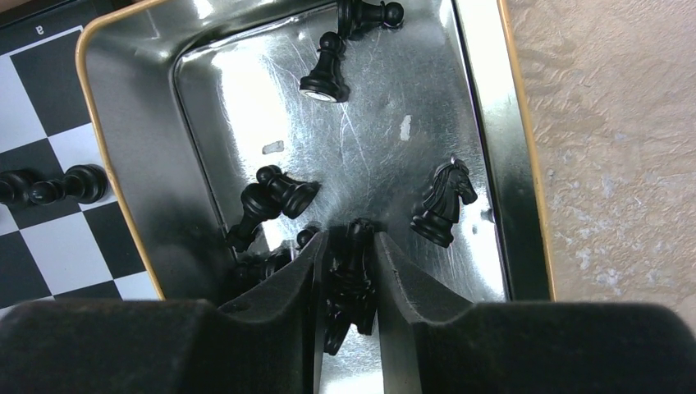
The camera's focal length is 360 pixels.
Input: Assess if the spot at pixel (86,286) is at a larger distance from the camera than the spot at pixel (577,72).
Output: yes
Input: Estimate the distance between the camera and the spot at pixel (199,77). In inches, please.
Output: 5.6
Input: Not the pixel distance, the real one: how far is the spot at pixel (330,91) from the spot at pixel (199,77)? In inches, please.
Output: 2.1
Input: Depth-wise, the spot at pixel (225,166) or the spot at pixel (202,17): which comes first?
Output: spot at pixel (202,17)
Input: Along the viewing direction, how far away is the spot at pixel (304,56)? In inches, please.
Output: 5.4
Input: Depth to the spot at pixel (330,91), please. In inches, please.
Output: 5.3
